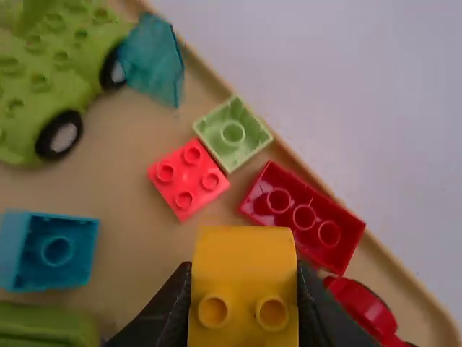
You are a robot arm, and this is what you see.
Query: Is the pinkish-red four-stud block at (188, 178) small enough across to fit a 8 cm opening?
Result: yes
Query: How far off is the small light-green block at (233, 134) from whoever took this picture? Round it.
Result: 16 cm
Query: The yellow block at (244, 267) or the green toy car: which one is farther away from the camera?
Result: the green toy car
